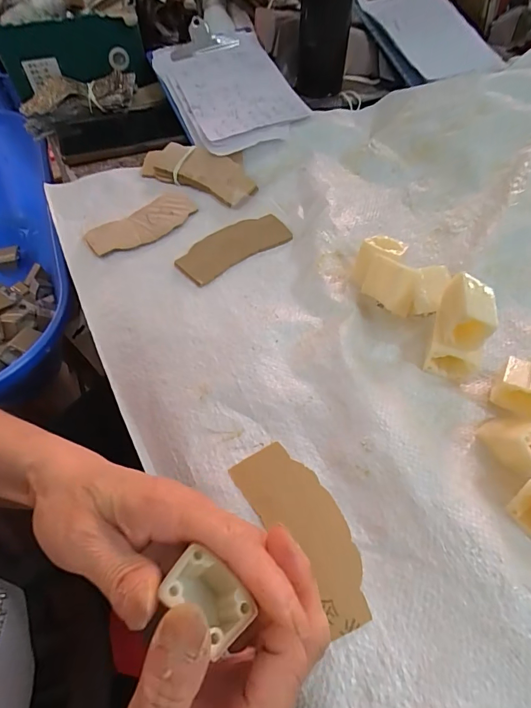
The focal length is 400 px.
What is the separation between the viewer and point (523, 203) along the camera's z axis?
1.263 ft

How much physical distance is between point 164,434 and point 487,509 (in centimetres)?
21.5

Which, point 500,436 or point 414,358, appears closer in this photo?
point 500,436

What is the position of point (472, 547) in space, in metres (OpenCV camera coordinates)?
(0.116, 0.109, 0.222)

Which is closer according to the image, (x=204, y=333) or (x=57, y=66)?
(x=204, y=333)

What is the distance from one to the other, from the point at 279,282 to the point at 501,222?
0.724 feet

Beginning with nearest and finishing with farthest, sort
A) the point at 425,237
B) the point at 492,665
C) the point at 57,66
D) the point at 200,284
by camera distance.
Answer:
the point at 492,665 < the point at 200,284 < the point at 425,237 < the point at 57,66

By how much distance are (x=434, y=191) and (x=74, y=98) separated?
0.445 m

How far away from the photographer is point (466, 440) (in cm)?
27.4

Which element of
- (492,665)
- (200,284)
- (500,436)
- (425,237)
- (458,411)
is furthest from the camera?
(425,237)

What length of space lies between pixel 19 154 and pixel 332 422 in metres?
0.753

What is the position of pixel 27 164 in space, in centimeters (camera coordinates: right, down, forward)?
(-42.5, -33.8, 70.7)

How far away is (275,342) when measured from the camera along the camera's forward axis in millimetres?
317

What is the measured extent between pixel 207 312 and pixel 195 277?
0.043 meters

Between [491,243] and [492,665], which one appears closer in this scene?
[492,665]

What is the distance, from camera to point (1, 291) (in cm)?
50.1

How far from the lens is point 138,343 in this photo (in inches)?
12.77

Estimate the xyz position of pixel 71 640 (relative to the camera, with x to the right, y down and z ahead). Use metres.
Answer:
(-0.129, 0.191, 0.264)

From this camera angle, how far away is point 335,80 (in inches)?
24.18

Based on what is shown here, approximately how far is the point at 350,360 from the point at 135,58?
1.586ft

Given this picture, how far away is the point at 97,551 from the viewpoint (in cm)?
16.2

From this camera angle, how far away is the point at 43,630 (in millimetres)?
251

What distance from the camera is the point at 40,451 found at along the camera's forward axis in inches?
8.53
